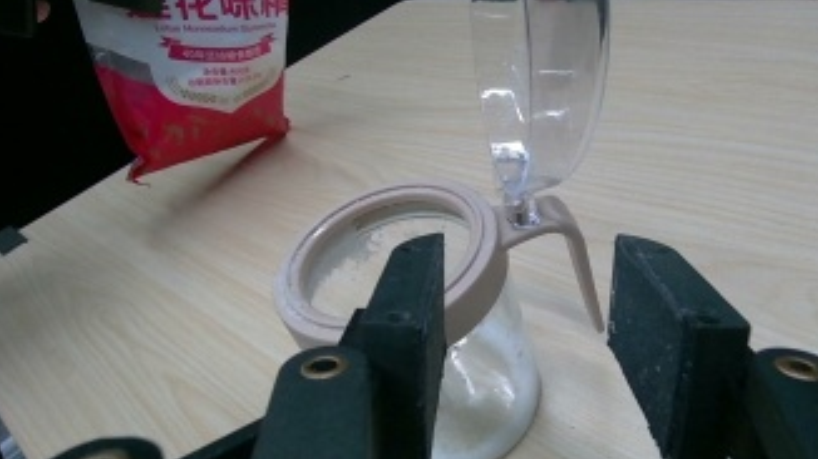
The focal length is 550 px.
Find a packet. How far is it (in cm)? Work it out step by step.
Location: (186, 61)
Opposite edges: (94, 63), (287, 8)
Apparent size = √((287 − 94)² + (63 − 8)²) = 201 px
Actual size ≈ 13.4 cm
Distance from the camera = focal length × actual size / apparent size = 550 × 13.4 / 201 = 36.7 cm
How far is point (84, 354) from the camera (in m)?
0.33
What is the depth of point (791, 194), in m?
0.29
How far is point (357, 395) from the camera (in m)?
0.06
